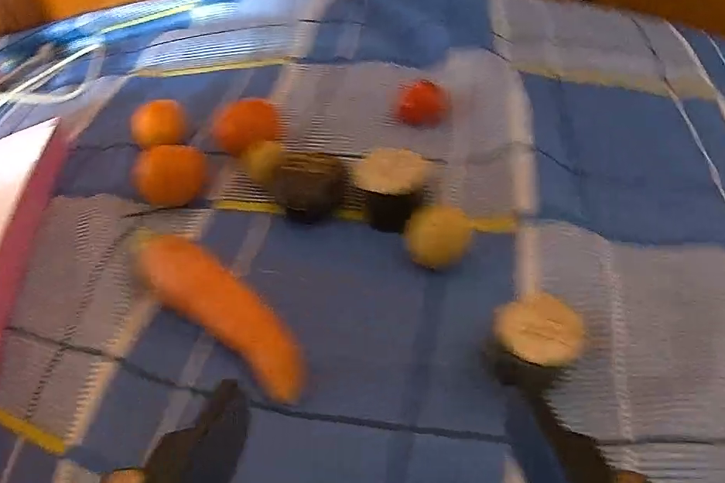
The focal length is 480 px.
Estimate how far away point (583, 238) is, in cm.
20.8
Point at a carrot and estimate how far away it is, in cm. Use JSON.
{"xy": [186, 279], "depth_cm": 19.2}
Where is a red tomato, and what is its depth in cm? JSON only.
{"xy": [422, 104], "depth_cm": 27.3}
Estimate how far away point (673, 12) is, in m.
0.380
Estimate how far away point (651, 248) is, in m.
0.206
